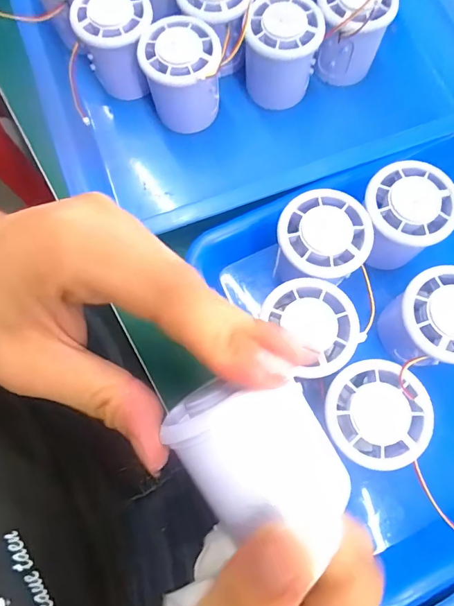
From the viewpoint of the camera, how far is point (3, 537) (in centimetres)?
24.8

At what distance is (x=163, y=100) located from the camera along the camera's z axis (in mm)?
285

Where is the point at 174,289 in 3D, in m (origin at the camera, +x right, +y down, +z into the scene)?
(-0.016, -0.004, 0.122)

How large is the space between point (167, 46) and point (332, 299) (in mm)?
204

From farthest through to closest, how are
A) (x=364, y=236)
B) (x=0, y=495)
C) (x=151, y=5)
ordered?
(x=151, y=5)
(x=0, y=495)
(x=364, y=236)

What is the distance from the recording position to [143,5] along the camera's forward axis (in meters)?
0.28

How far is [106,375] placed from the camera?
0.15m

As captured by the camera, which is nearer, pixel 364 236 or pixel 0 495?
pixel 364 236

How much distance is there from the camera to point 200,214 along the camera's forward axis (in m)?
0.27

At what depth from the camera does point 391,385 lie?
212 millimetres

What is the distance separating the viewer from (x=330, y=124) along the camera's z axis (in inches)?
14.03

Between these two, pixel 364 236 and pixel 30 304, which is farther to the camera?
pixel 364 236

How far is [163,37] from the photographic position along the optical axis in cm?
27.1

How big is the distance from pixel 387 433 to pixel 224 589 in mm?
121

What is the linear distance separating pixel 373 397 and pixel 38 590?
23.4cm

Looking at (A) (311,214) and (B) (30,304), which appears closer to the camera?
(B) (30,304)

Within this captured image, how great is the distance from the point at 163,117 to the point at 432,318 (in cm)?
23.8

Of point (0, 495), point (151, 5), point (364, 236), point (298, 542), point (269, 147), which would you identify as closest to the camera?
point (298, 542)

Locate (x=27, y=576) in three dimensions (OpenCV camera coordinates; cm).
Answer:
(-12.2, 16.8, 24.4)

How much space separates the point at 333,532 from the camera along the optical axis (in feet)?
0.42

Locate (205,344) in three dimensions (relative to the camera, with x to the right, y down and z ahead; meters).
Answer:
(-0.007, 0.013, 0.123)

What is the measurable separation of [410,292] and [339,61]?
19.5 cm

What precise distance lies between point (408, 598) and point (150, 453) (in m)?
0.18
